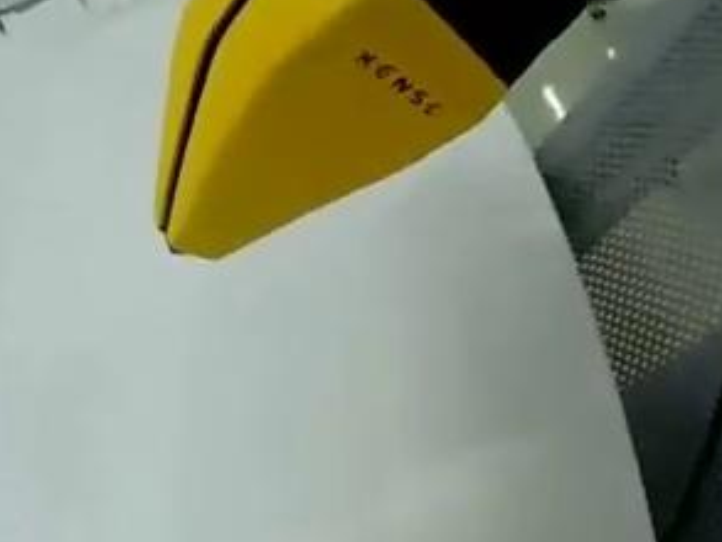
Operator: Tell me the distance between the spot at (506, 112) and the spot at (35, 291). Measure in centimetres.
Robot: approximately 20.7 cm
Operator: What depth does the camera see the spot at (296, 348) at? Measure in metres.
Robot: approximately 0.152 m
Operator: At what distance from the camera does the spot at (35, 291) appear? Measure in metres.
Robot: approximately 0.172 m
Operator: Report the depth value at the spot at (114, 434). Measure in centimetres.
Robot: approximately 13.8 cm
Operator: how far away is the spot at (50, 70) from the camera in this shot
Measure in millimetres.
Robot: approximately 278 mm
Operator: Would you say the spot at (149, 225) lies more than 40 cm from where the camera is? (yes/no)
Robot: no
